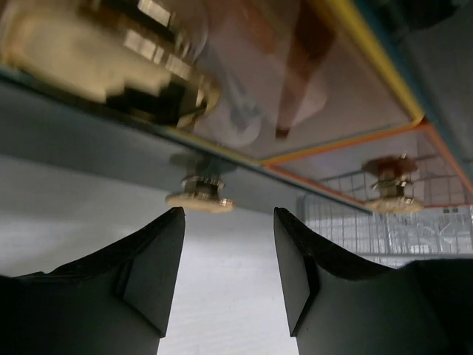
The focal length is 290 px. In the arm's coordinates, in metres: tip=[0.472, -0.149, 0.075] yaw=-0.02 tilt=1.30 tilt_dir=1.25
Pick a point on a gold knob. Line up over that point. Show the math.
Gold knob: pixel (199, 201)
Going straight down, the gripper lands at: (162, 225)
Gap right in the picture ≈ -0.006 m, after correcting for the viewing angle (in raw pixels, the point is right of the landing spot)
Gap up in the picture ≈ 0.008 m
Picture right, in the arm's axes = (cos(yaw), sin(yaw)) = (cos(-0.02), sin(-0.02)) = (1.000, -0.020)
Picture up, in the arm's axes = (-sin(yaw), cos(yaw)) = (0.020, 1.000)
Move = gap right × picture right + gap up × picture up = -0.006 × (1.000, -0.020) + 0.008 × (0.020, 1.000) = (-0.006, 0.008) m
Goal = tip + move = (0.472, -0.149) + (-0.006, 0.008) = (0.466, -0.141) m
Length of the move = √((-0.006)² + 0.008²) = 0.010 m
Lined up already (within 0.02 m)? 0.010 < 0.02, so yes
